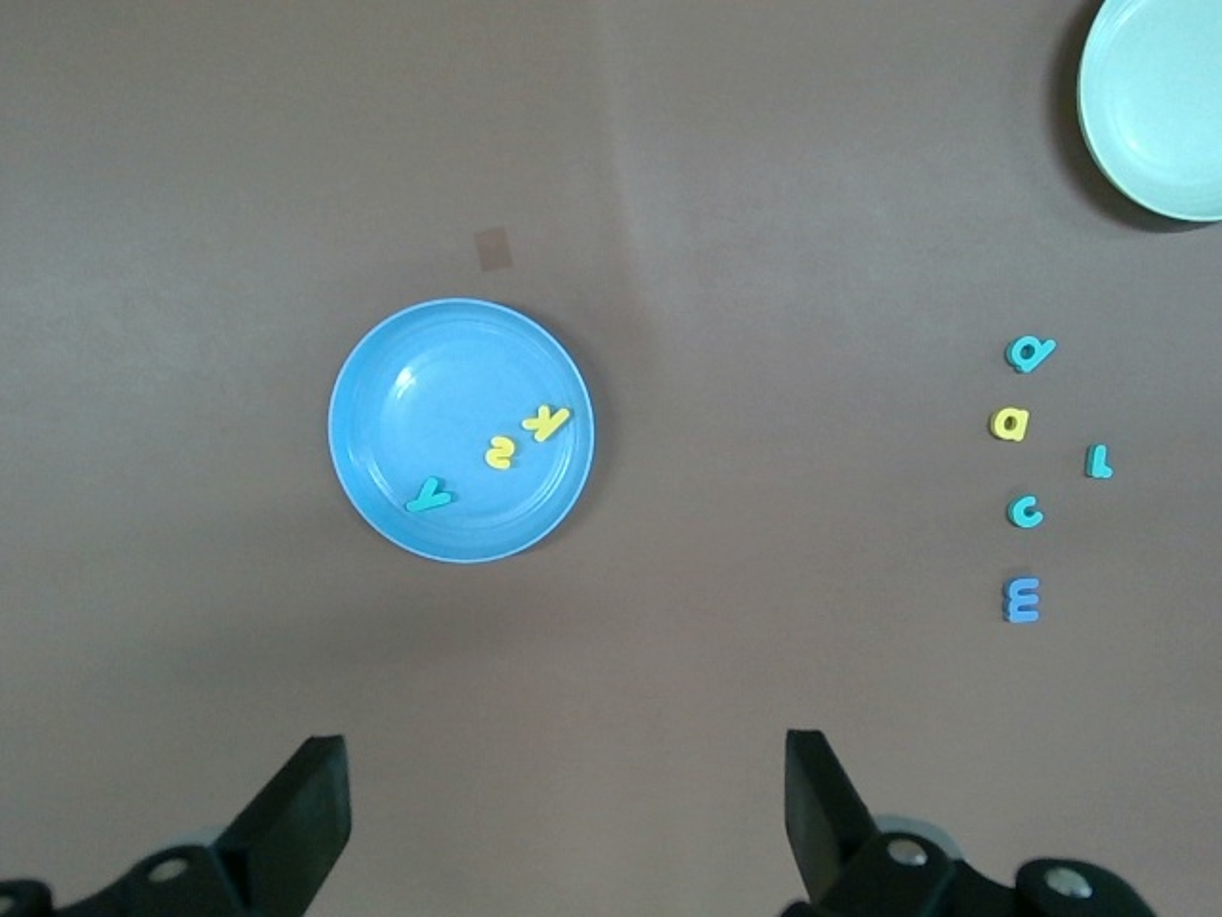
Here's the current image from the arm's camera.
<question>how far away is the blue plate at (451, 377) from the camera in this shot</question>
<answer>0.563 metres</answer>
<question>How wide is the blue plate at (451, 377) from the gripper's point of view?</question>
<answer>0.197 metres</answer>
